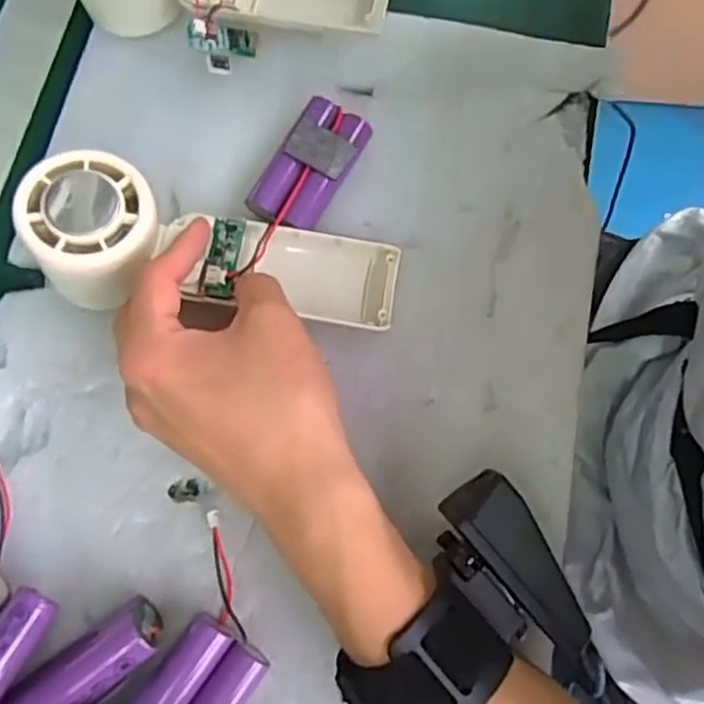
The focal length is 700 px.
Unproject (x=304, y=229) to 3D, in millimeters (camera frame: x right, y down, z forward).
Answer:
(-22, -58, 330)

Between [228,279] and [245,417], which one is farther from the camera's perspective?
[228,279]

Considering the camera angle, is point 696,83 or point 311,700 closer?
point 311,700

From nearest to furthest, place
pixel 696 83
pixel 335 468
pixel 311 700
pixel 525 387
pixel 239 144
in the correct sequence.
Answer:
pixel 335 468 < pixel 311 700 < pixel 525 387 < pixel 239 144 < pixel 696 83

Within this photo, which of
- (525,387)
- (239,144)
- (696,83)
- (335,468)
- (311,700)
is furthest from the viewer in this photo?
(696,83)

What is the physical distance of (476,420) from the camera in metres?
0.315

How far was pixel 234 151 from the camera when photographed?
36.6cm

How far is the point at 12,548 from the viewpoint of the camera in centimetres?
31.0

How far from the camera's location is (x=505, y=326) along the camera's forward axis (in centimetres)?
32.6

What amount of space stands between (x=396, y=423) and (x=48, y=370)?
0.164m

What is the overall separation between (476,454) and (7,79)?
317mm

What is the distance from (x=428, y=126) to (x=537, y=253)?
0.291 ft

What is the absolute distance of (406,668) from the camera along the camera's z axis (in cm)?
23.3

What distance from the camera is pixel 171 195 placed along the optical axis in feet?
1.204

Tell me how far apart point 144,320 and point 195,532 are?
0.326 ft

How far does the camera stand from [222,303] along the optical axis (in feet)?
1.035

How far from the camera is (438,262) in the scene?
1.113 feet

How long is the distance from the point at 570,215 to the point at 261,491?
20.2cm

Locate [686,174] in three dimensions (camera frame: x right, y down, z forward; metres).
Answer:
(0.535, -0.285, 1.107)

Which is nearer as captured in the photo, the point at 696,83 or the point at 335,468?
the point at 335,468

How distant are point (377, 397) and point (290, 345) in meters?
0.076

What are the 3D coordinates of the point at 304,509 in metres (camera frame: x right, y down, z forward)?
(-0.016, 0.053, 0.243)

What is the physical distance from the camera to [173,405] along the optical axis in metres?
0.256
